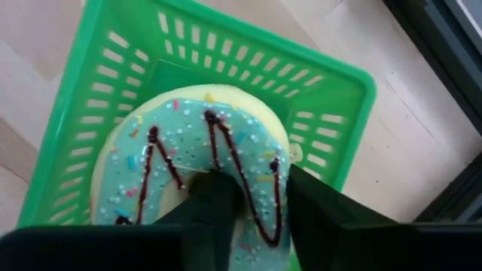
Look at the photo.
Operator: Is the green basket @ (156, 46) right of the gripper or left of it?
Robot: left
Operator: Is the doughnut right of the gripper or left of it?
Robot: left
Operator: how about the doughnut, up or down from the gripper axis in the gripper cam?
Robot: up
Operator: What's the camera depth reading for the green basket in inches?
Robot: 4.8
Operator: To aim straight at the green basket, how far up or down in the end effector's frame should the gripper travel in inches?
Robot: up: 2.1
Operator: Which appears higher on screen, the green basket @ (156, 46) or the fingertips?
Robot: the green basket @ (156, 46)
